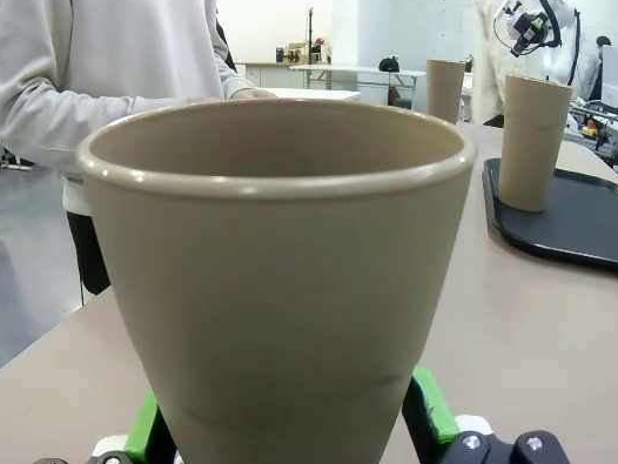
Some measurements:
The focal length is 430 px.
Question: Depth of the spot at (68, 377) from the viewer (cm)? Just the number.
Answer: 22.0

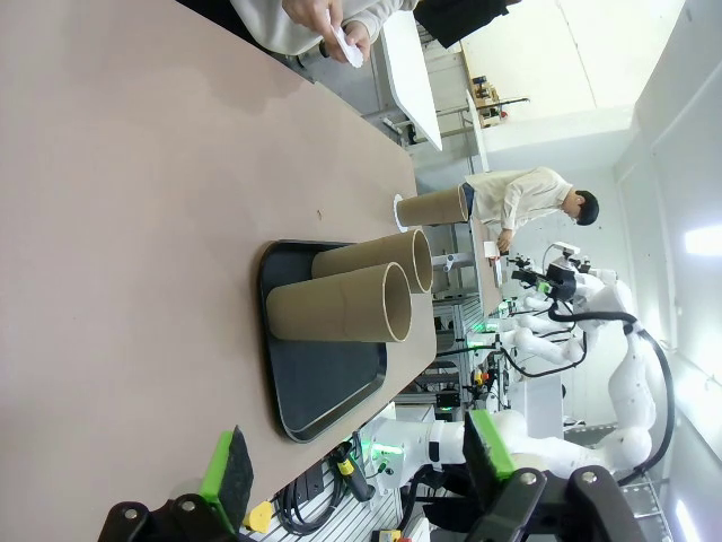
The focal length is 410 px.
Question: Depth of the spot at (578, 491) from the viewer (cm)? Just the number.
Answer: 7.9

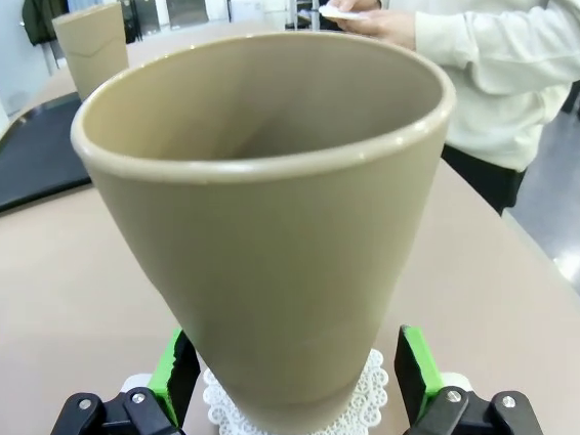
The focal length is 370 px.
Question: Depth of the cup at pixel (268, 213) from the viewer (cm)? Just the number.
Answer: 5.5

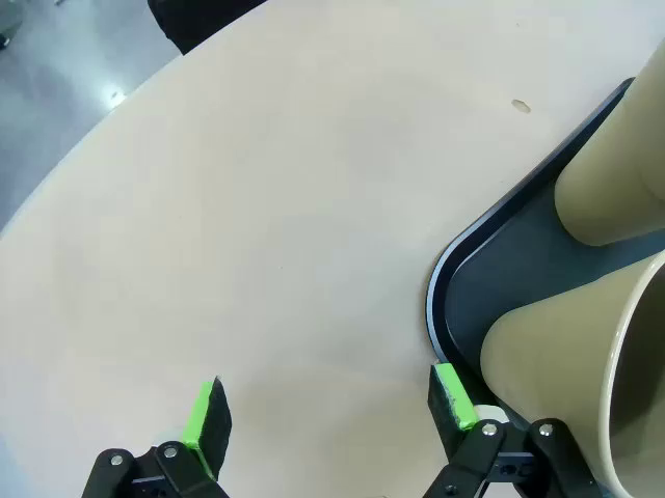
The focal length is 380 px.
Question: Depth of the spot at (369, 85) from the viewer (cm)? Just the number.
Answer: 27.6

